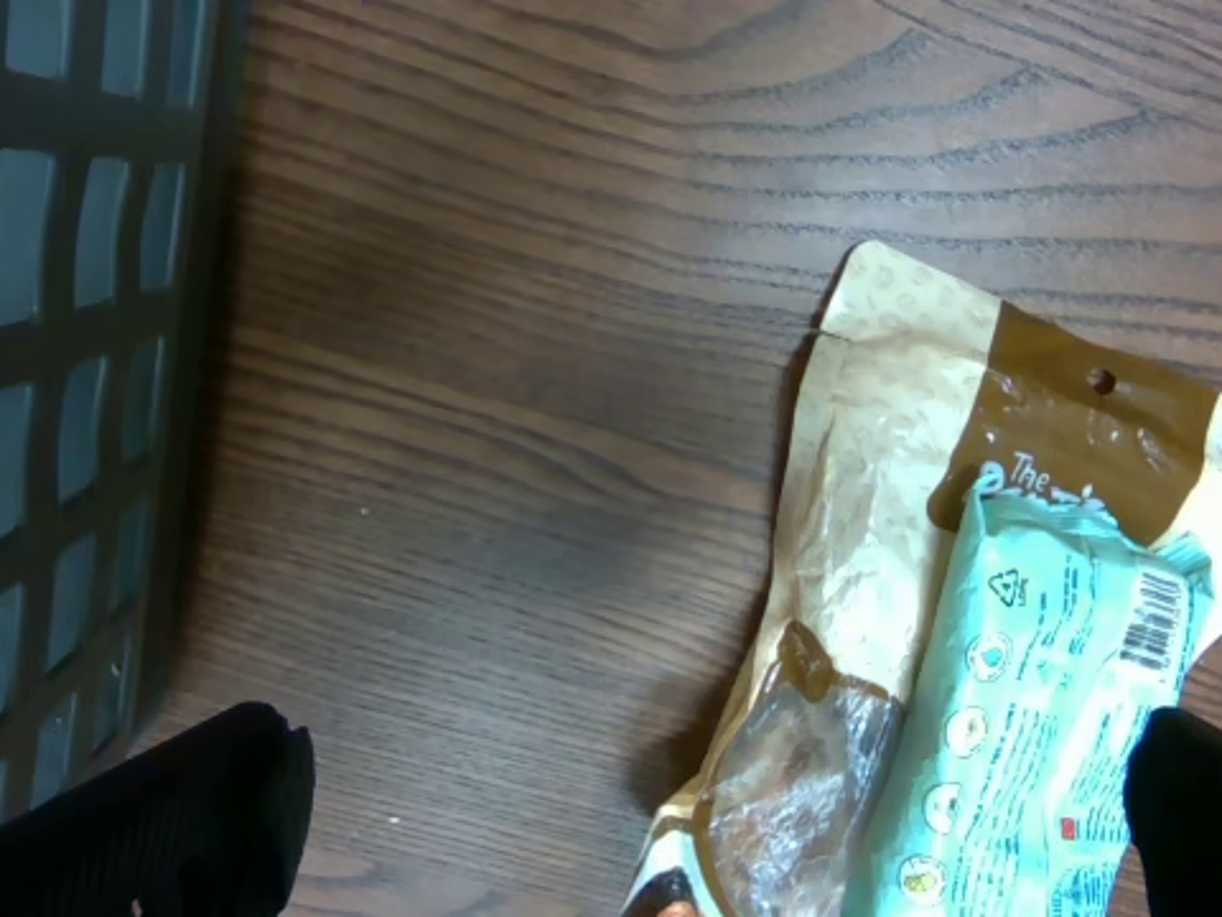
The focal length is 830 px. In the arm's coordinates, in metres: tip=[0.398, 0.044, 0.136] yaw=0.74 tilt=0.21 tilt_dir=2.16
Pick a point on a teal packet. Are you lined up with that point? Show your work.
Teal packet: pixel (1070, 610)
Where the gripper would land: (673, 454)
Offset right in the picture ~ 0.098 m
Offset up in the picture ~ -0.029 m
Picture right, in the arm's axes = (cos(yaw), sin(yaw)) = (cos(0.74), sin(0.74)) = (0.738, 0.674)
Picture up, in the arm's axes = (-sin(yaw), cos(yaw)) = (-0.674, 0.738)
Move = offset right * picture right + offset up * picture up = 0.098 * (0.738, 0.674) + (-0.029) * (-0.674, 0.738) = (0.092, 0.045) m
Target = tip + move = (0.398, 0.044) + (0.092, 0.045) = (0.490, 0.089) m
Length of the move = sqrt(0.092**2 + 0.045**2) = 0.102 m
Lined up (within 0.02 m)? 0.102 >= 0.02, so no
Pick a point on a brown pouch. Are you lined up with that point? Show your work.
Brown pouch: pixel (961, 398)
Where the gripper would land: (673, 454)
Offset right in the picture ~ 0.073 m
Offset up in the picture ~ 0.020 m
Picture right, in the arm's axes = (cos(yaw), sin(yaw)) = (cos(0.74), sin(0.74)) = (0.738, 0.674)
Picture up, in the arm's axes = (-sin(yaw), cos(yaw)) = (-0.674, 0.738)
Move = offset right * picture right + offset up * picture up = 0.073 * (0.738, 0.674) + 0.020 * (-0.674, 0.738) = (0.040, 0.064) m
Target = tip + move = (0.398, 0.044) + (0.040, 0.064) = (0.438, 0.108) m
Length of the move = sqrt(0.040**2 + 0.064**2) = 0.075 m
Lined up (within 0.02 m)? 0.075 >= 0.02, so no
